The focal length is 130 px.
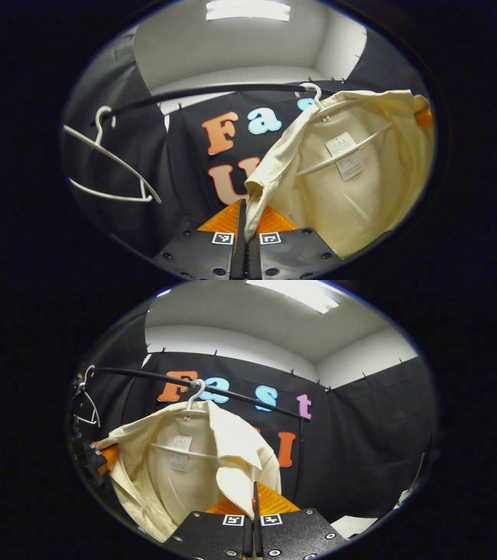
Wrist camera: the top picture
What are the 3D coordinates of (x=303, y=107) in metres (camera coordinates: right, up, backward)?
(0.455, 0.320, -0.917)

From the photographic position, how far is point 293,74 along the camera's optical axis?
1.820 meters

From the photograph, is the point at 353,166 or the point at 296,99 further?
the point at 296,99

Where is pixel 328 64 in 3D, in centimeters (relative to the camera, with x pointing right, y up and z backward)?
(152.4, 167.1, -153.9)

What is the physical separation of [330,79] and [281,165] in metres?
1.666

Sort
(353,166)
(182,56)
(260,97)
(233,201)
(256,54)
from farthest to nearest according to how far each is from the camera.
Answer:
(256,54), (182,56), (260,97), (233,201), (353,166)

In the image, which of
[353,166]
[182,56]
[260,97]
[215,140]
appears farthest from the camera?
[182,56]

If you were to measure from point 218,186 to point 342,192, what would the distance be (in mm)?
754

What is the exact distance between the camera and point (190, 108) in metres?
1.116

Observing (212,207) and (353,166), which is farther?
(212,207)

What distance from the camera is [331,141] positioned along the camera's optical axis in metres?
0.220

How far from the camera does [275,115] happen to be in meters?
0.945

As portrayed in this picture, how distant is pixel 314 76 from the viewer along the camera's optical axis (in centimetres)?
185.0

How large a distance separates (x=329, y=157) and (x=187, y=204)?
0.884 metres

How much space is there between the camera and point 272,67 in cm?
189.3

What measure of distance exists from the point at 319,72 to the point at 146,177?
313.8cm

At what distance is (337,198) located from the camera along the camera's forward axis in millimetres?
169

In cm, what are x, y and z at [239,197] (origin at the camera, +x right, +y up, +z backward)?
(-5.8, -41.6, -74.7)

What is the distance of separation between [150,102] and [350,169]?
1.376 feet

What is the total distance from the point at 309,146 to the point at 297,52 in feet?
8.178

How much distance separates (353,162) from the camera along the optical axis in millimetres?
178

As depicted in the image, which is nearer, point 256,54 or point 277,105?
point 277,105

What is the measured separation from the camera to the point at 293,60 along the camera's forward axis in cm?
184.3
